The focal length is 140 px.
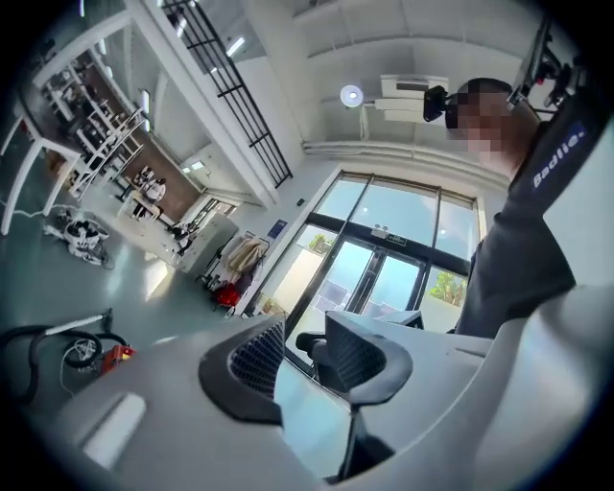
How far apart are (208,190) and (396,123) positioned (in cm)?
816.8

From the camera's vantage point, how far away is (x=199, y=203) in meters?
6.298

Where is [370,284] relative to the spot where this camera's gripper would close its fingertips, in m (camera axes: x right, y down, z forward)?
(1.005, 0.614, 2.032)

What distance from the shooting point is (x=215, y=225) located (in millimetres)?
3327

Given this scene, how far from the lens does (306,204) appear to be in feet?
10.501

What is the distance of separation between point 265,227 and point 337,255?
5.755 ft

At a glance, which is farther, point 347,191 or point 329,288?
point 347,191

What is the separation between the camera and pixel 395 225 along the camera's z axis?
246.7 centimetres

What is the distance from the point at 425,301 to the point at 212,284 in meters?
3.611

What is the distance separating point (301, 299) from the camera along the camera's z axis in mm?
2382

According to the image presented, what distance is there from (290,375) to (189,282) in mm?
2365

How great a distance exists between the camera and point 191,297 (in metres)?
1.878

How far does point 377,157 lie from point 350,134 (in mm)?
1178

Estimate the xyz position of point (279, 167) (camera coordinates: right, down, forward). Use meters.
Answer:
(-0.747, -2.062, 3.670)

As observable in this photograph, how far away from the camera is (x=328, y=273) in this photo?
98.79 inches

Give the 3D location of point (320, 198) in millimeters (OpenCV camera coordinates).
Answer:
(347, -1086, 3509)

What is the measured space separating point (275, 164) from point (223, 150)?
1523 mm

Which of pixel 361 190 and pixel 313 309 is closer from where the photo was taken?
pixel 313 309

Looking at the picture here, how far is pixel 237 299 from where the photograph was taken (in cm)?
234.6

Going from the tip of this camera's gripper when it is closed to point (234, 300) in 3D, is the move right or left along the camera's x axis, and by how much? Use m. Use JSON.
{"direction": "left", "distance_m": 1.284}

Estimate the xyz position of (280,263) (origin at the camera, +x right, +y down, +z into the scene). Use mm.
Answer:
(-555, 439, 2999)

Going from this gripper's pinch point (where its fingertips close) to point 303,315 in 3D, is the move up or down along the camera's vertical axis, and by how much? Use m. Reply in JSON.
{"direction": "down", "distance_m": 1.168}

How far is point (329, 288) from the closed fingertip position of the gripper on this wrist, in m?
2.406

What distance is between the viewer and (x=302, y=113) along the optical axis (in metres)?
3.284
